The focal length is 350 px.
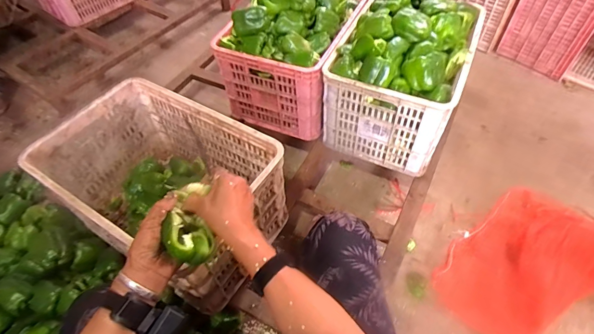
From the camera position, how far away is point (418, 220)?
41.70 inches

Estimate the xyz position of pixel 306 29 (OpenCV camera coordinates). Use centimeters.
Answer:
(2.9, -41.0, 102.9)

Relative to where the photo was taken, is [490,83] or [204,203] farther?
[490,83]

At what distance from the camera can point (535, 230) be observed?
0.893 meters

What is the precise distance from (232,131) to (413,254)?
2.056ft

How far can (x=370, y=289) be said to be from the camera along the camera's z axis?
489 mm

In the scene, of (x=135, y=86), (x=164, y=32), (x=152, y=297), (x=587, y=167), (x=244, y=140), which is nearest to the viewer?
(x=152, y=297)

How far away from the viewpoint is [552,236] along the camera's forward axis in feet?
2.835

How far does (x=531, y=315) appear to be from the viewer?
0.848 meters

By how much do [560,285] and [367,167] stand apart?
615 millimetres

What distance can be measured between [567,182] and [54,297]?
1.461 metres

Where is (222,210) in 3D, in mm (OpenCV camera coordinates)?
(-100, 58, 464)

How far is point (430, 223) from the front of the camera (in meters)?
1.060

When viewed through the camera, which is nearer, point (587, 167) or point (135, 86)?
point (135, 86)

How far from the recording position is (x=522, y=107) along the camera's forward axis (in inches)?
51.95

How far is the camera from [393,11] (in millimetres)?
926

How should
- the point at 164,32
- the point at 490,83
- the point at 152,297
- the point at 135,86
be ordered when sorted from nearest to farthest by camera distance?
1. the point at 152,297
2. the point at 135,86
3. the point at 490,83
4. the point at 164,32

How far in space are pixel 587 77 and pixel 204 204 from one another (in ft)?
5.268

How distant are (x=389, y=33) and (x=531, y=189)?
67.5cm

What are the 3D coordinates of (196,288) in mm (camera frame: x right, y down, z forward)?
(-196, 236, 672)

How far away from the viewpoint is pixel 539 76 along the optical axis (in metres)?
1.414

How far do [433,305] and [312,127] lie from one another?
0.619 metres

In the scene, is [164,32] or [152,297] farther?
[164,32]
